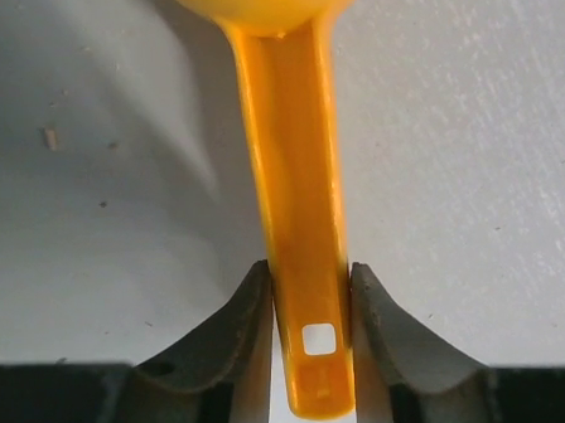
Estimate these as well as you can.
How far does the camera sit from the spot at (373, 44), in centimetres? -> I'd estimate 14.1 centimetres.
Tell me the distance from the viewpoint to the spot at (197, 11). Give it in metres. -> The camera is 0.113 metres from the spot at (197, 11).
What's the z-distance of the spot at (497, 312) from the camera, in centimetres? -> 19.2 centimetres.
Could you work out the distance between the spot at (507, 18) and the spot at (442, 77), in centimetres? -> Straight line: 2.6 centimetres.
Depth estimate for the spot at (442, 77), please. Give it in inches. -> Its depth is about 5.8 inches.
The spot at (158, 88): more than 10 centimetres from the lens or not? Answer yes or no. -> Yes.
